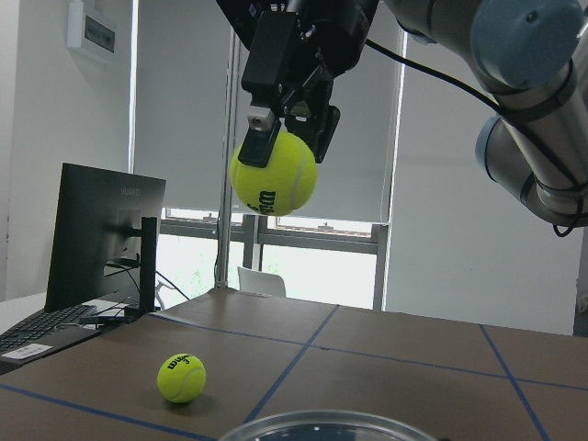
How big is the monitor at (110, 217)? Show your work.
Real size ~ 31.3 cm
Edges: (100, 297), (116, 172)
Size in the image = sqrt((116 - 100)**2 + (297 - 172)**2) = 126 px
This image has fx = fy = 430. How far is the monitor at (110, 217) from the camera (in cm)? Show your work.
Distance = focal length * real size / size in the image = 430 * 31.3 / 126 = 106.8 cm
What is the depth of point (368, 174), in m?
2.544
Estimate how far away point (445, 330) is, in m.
1.099
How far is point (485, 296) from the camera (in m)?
2.330
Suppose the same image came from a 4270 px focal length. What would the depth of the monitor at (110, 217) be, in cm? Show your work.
Distance = focal length * real size / size in the image = 4270 * 31.3 / 126 = 1060.7 cm
